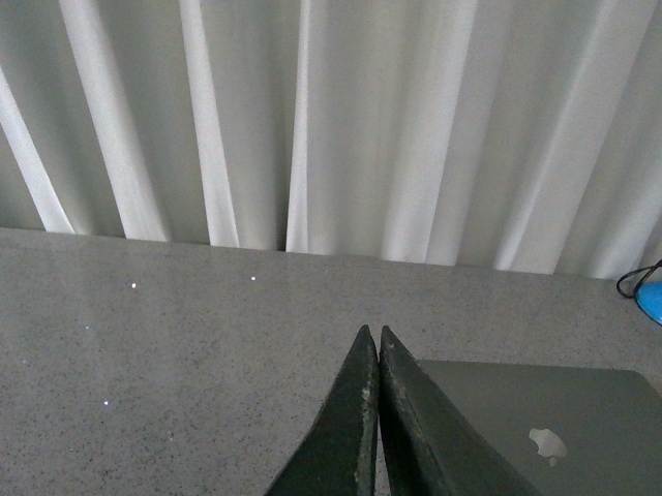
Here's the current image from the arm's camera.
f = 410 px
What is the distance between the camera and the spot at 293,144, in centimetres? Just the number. 56.1
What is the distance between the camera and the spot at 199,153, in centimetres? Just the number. 60.2
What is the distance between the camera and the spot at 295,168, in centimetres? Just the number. 57.9
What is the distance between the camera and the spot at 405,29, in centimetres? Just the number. 49.8
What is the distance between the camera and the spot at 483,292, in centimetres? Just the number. 60.2
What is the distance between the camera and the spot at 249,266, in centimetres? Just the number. 62.9
